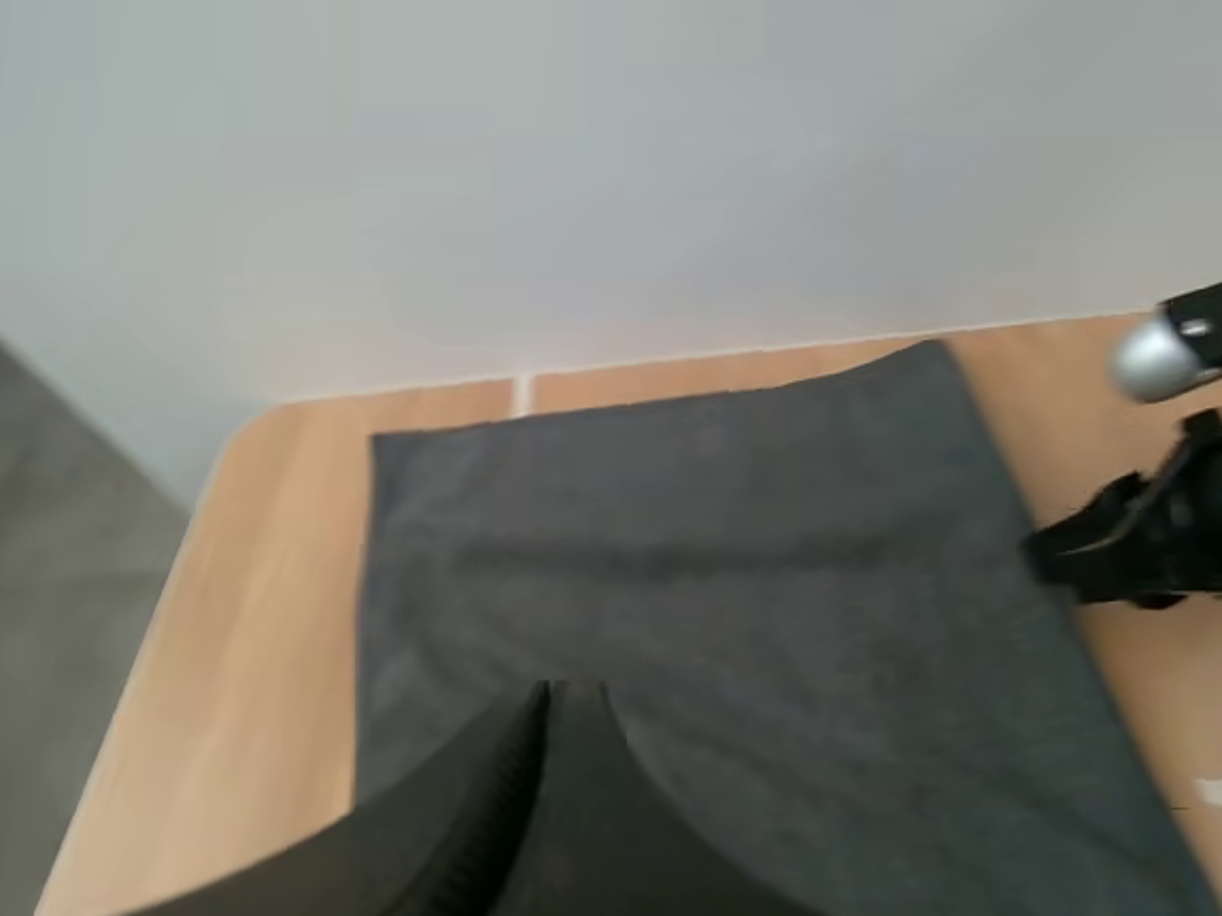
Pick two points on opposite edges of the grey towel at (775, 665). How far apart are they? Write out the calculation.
Physical size: about 36.2 cm
Edge pixels: (360, 682), (1086, 653)
Size in the image = sqrt((1086 - 360)^2 + (682 - 653)^2) = 727 px
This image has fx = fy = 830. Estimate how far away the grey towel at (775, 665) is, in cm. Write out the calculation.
Distance = focal length * physical size / size in the image = 830 * 36.2 / 727 = 41.3 cm
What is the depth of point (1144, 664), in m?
0.375
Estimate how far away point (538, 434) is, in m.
0.511
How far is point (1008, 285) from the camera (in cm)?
51.0
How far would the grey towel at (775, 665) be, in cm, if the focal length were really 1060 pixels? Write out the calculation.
Distance = focal length * physical size / size in the image = 1060 * 36.2 / 727 = 52.8 cm
